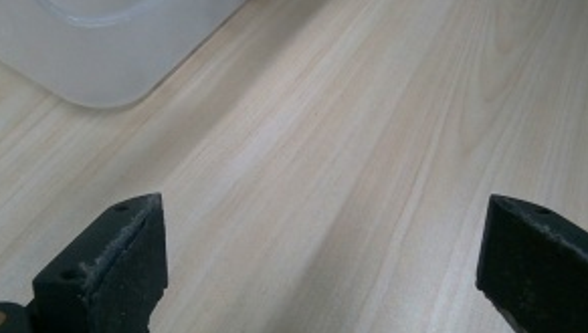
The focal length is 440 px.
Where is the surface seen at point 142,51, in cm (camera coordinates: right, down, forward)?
(-5.1, -3.8, 14.8)

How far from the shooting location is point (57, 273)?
0.205ft

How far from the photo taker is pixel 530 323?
0.080 m

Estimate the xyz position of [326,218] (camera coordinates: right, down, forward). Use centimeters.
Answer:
(1.2, 2.0, 16.5)

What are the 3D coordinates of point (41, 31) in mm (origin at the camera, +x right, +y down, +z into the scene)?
(-74, -39, 128)

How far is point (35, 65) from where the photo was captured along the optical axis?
150 millimetres

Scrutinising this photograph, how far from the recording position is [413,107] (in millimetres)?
208

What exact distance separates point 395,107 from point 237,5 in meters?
0.087

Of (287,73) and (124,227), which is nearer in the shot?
(124,227)

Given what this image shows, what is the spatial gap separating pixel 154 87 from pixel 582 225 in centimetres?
19.3

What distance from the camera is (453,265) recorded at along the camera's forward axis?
0.166 m

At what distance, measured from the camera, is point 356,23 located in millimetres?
233

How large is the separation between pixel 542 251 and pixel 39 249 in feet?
0.459

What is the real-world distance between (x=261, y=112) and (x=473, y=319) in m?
0.115

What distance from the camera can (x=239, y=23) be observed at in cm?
21.5

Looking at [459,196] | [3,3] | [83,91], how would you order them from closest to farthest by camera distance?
[3,3], [83,91], [459,196]

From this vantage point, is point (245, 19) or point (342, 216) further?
point (245, 19)

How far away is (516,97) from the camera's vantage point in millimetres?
228

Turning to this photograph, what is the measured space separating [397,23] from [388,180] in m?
0.102

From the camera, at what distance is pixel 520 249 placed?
0.083 m

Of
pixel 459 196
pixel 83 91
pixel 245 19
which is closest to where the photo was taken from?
pixel 83 91

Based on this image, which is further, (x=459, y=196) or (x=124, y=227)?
(x=459, y=196)

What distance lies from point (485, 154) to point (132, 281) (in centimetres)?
17.4
